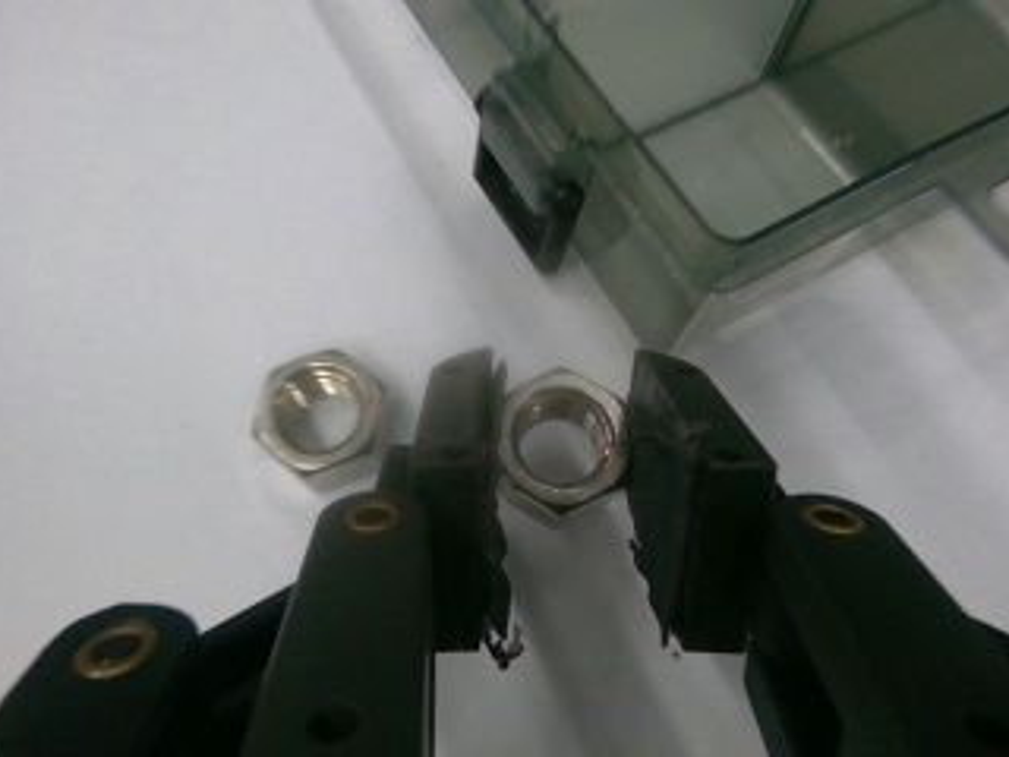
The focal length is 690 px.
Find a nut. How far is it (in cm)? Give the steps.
Position in the image: (556, 399)
Edges: (562, 370), (562, 522)
Span in pixels = 522 − 370 = 152 px
Real span ≈ 2.1 cm
Distance = focal length × real span ÷ span in pixels = 690 × 2.1 ÷ 152 = 9.5 cm
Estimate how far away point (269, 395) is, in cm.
11.4
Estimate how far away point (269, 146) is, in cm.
14.8
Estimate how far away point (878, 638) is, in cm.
5.5
